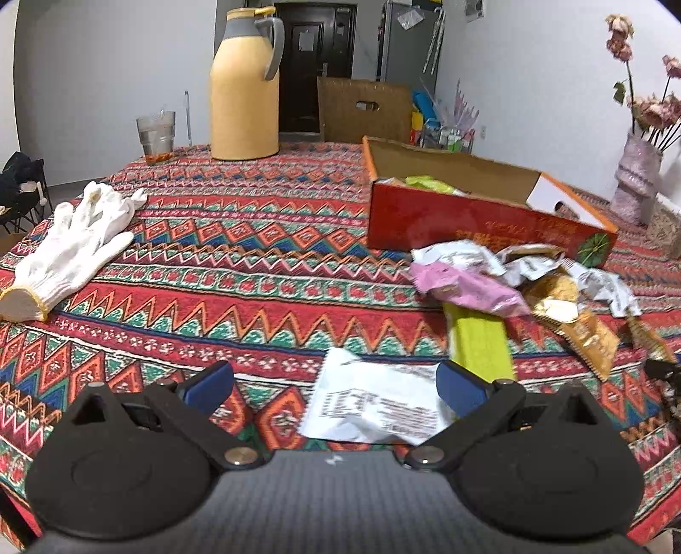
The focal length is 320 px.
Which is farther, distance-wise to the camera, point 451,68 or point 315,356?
point 451,68

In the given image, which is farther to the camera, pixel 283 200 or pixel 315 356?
pixel 283 200

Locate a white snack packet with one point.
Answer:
(373, 402)

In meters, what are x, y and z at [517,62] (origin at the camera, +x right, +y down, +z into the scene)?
(0.983, -1.201, 1.189)

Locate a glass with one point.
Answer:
(155, 135)

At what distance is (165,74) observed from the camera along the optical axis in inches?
79.19

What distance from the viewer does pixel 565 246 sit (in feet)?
0.960

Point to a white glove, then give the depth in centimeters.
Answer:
[72, 251], 25.4 centimeters

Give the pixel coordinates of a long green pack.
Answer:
[478,345]

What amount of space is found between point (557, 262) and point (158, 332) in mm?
329

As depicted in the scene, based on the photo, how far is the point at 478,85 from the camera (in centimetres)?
169.5

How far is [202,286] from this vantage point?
0.248 m

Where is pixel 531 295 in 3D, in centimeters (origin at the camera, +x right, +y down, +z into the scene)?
(17.2, 0.9, 24.1)

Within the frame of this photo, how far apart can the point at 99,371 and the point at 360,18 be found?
16.306 ft

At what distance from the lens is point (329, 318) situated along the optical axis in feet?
0.756

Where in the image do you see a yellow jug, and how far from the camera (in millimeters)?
(246,85), 472 millimeters

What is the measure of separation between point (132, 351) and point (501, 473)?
0.727 feet

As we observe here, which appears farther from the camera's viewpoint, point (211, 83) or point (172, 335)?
point (211, 83)

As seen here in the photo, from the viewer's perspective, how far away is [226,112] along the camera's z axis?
19.68 inches

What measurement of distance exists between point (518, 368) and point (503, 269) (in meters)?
0.088

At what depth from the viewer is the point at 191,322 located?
0.707ft

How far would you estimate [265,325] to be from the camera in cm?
22.0
